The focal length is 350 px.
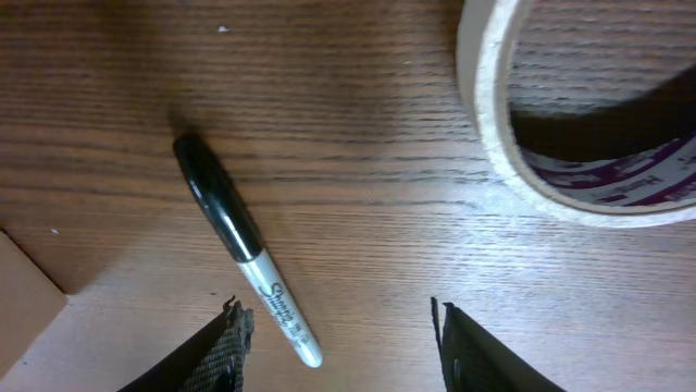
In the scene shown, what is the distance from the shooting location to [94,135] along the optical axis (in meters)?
0.121

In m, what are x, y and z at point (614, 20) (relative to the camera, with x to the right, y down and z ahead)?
(0.068, -0.044, 0.088)

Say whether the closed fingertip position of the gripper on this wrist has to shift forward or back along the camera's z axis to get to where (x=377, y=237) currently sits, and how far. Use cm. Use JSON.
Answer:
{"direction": "forward", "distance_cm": 4.3}

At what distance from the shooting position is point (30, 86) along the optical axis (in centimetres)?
11.2

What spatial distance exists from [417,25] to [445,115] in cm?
2.7

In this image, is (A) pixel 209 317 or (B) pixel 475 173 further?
(A) pixel 209 317

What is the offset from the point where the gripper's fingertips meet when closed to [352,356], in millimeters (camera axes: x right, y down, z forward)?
(5, 53, 97)

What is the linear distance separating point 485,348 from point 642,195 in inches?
2.64

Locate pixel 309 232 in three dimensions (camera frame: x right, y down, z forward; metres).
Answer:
(-0.014, 0.015, 0.139)

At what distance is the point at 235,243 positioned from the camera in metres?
0.130

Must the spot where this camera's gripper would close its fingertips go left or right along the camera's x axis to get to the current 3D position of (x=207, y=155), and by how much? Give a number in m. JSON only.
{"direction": "left", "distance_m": 0.046}

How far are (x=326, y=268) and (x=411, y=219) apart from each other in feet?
0.144

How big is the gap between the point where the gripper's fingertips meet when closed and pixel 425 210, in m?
0.053

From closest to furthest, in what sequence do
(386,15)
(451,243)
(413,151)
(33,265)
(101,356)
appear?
(386,15), (413,151), (451,243), (33,265), (101,356)

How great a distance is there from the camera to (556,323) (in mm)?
161

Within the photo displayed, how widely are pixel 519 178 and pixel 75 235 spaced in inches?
6.88

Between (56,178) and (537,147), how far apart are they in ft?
0.567

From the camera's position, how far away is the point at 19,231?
0.154m

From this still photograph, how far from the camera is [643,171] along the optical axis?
10.2 cm

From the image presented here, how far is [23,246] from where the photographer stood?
160 millimetres

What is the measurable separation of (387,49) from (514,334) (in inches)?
5.77

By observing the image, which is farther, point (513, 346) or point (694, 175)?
point (513, 346)

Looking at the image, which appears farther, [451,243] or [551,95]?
[451,243]

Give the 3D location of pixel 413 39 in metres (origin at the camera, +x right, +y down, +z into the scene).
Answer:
(0.019, -0.042, 0.095)

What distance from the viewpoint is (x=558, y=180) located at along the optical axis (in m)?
0.100

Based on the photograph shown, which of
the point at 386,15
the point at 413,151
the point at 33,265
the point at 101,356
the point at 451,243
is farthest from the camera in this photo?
the point at 101,356

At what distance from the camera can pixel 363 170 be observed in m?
0.120
